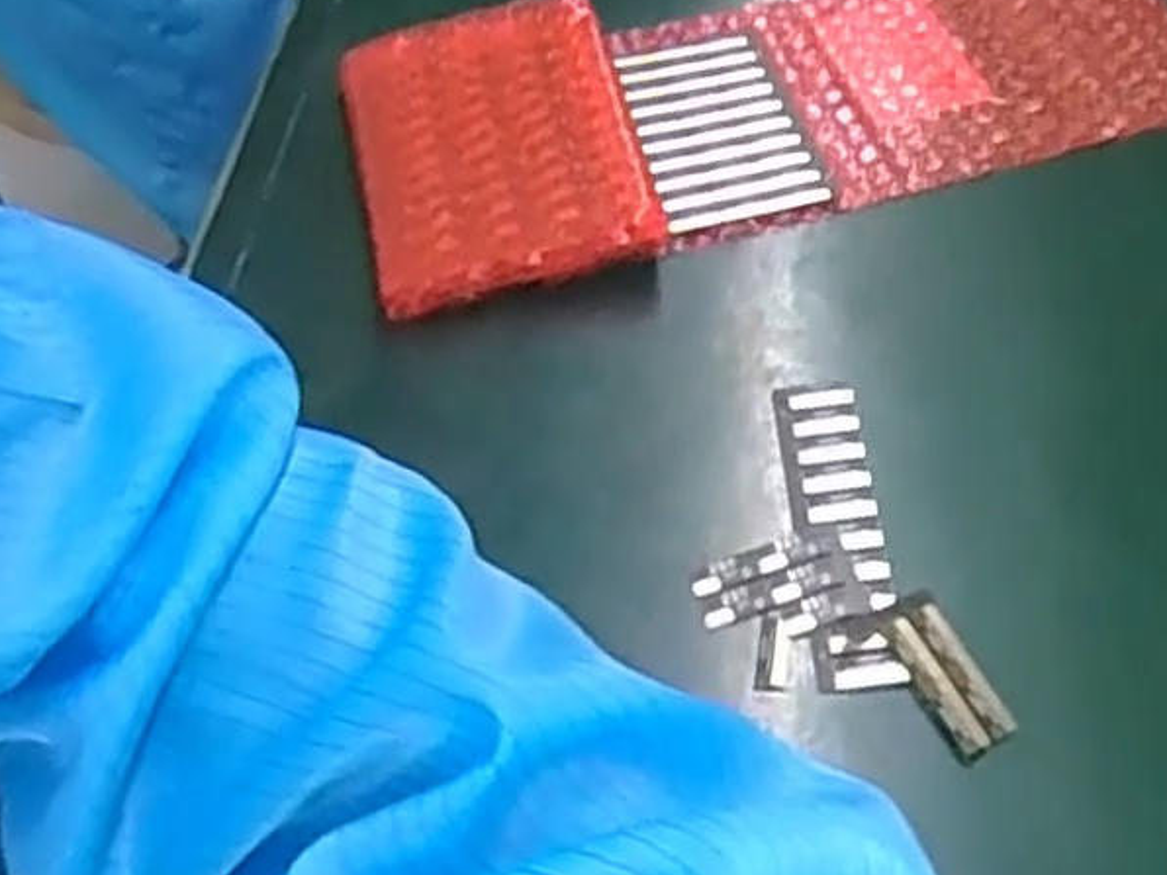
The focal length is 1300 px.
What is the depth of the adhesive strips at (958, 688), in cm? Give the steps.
Endpoints: (898, 601), (997, 747)
Physical size: about 4.7 cm
Apparent size = sqrt((997 - 898)^2 + (747 - 601)^2) = 176 px
Distance = focal length * physical size / apparent size = 1300 * 4.7 / 176 = 34.7 cm
